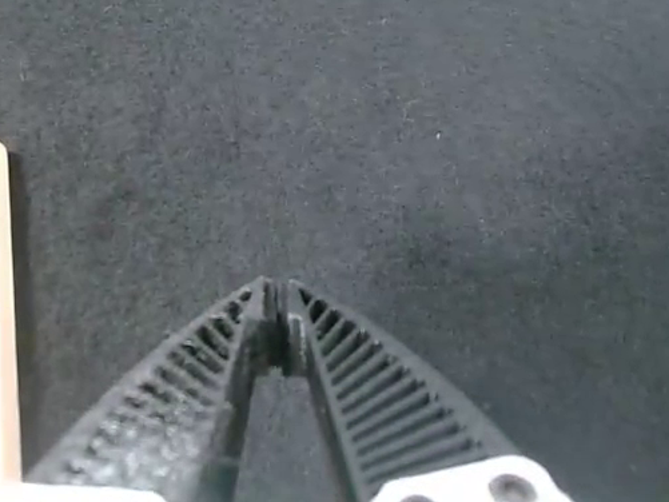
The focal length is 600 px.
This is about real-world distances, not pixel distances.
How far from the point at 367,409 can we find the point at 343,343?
0.018 metres

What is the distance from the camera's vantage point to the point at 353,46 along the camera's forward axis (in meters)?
0.202

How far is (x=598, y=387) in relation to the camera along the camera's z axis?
0.554 ft

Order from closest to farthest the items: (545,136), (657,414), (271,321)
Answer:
(271,321)
(657,414)
(545,136)

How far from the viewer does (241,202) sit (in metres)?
0.189

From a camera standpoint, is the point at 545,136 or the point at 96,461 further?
the point at 545,136

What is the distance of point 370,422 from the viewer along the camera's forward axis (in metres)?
0.092

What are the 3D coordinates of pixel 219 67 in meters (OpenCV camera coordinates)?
(-0.039, -0.062, 0.203)

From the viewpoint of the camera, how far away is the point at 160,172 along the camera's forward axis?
7.59 inches

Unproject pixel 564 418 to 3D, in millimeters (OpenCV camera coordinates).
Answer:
(62, 45, 167)

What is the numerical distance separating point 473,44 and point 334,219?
0.076 metres

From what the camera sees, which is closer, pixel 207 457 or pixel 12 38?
pixel 207 457

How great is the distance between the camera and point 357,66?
20.0 centimetres

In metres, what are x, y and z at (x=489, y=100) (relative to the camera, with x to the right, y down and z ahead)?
(0.050, -0.048, 0.194)

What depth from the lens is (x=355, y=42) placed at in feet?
0.665

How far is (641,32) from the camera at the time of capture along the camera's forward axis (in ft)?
0.649

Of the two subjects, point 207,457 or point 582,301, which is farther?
point 582,301

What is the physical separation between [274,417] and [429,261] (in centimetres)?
6.3

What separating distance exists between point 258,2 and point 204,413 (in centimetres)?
16.2

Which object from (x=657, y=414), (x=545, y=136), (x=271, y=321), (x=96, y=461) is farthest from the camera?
(x=545, y=136)

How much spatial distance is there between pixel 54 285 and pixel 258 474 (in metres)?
0.083

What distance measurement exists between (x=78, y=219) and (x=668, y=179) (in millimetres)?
181

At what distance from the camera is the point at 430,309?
17.7 centimetres
